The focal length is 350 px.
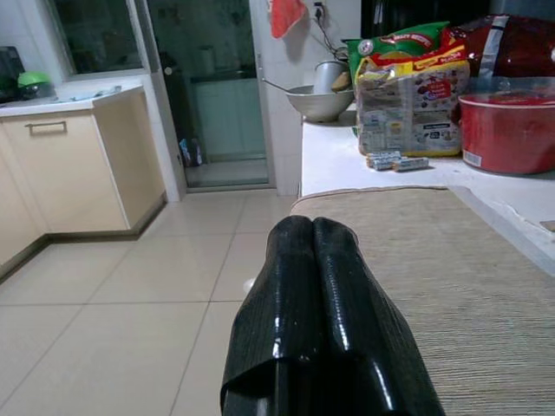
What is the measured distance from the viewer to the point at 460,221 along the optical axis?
1.090 ft

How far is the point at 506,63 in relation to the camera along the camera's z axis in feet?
1.565

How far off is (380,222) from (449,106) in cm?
23.7

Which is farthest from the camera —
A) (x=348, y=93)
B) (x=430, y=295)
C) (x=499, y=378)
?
(x=348, y=93)

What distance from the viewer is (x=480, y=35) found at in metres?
0.490

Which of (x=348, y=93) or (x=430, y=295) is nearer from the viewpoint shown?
(x=430, y=295)

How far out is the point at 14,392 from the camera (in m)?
1.061

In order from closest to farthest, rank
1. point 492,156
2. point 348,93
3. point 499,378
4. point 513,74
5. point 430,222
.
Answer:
point 499,378, point 430,222, point 492,156, point 513,74, point 348,93

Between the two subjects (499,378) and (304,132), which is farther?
(304,132)

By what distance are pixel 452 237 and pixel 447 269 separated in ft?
0.169

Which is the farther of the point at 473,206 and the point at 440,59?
the point at 440,59

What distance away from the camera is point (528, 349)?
0.196 meters

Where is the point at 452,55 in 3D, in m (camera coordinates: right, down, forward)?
(0.229, -0.206, 0.464)

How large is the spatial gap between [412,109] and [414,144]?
0.165 feet

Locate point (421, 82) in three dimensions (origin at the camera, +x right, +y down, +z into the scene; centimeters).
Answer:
(18.9, -16.9, 46.7)

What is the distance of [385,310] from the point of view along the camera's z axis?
0.211 feet

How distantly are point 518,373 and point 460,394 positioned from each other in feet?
0.118

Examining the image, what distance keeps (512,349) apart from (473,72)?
43.7cm

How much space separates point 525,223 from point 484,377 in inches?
7.87

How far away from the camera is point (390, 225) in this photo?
0.334m

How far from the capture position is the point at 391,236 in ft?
1.042

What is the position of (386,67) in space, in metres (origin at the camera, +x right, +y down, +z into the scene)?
(0.151, -0.204, 0.501)

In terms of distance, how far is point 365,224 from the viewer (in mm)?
342
